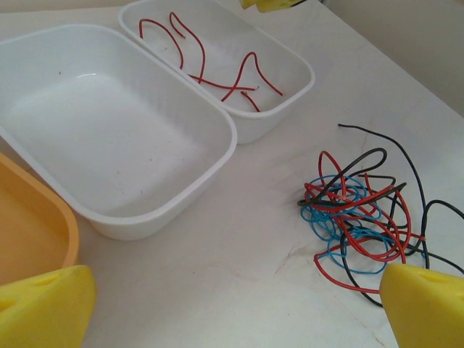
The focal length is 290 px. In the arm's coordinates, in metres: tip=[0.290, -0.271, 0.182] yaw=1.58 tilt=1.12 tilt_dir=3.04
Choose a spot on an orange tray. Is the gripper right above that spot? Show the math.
Orange tray: at (39, 232)
Going straight down, the gripper lands at: (188, 344)
Offset right in the picture ≈ -0.134 m
Offset up in the picture ≈ 0.077 m
Picture right, in the arm's axes = (cos(yaw), sin(yaw)) = (cos(1.58), sin(1.58)) = (-0.009, 1.000)
Picture up, in the arm's axes = (-sin(yaw), cos(yaw)) = (-1.000, -0.009)
Move = offset right × picture right + offset up × picture up = -0.134 × (-0.009, 1.000) + 0.077 × (-1.000, -0.009) = (-0.076, -0.135) m
New position = tip + move = (0.290, -0.271) + (-0.076, -0.135) = (0.214, -0.406) m
Length of the move = √((-0.076)² + (-0.135)²) = 0.155 m
Lined up (within 0.02 m)? 0.155 ≥ 0.02, so no
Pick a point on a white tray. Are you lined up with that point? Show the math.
White tray: at (121, 135)
Going straight down, the gripper lands at: (188, 344)
Offset right in the picture ≈ -0.095 m
Offset up in the picture ≈ 0.199 m
Picture right, in the arm's axes = (cos(yaw), sin(yaw)) = (cos(1.58), sin(1.58)) = (-0.009, 1.000)
Picture up, in the arm's axes = (-sin(yaw), cos(yaw)) = (-1.000, -0.009)
Move = offset right × picture right + offset up × picture up = -0.095 × (-0.009, 1.000) + 0.199 × (-1.000, -0.009) = (-0.198, -0.097) m
New position = tip + move = (0.290, -0.271) + (-0.198, -0.097) = (0.092, -0.368) m
Length of the move = √((-0.198)² + (-0.097)²) = 0.220 m
Lined up (within 0.02 m)? 0.220 ≥ 0.02, so no
